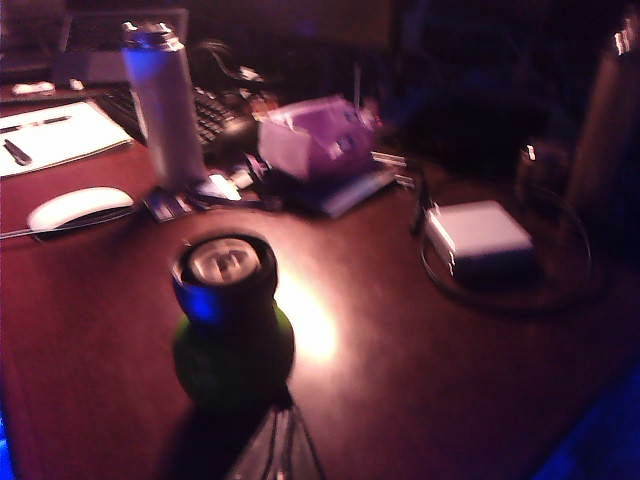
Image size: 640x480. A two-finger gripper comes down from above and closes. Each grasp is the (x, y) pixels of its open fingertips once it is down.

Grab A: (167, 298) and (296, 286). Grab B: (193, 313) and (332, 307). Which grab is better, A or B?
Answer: A

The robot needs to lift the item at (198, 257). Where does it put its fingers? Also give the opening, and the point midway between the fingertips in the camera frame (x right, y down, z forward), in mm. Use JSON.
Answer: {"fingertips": [[161, 319], [297, 291]], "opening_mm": 84, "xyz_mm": [-58, 41, 283]}

